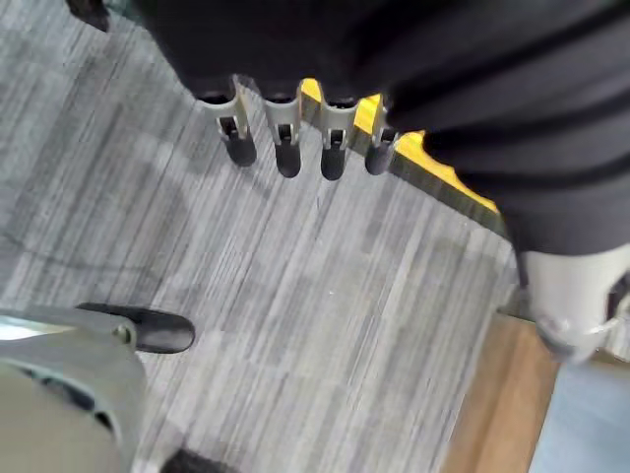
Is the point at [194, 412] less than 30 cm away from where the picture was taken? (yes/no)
No
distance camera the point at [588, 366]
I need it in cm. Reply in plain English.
57.4 cm.
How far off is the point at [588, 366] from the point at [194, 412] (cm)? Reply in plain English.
About 74.8 cm, straight-line.
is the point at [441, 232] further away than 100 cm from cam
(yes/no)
No
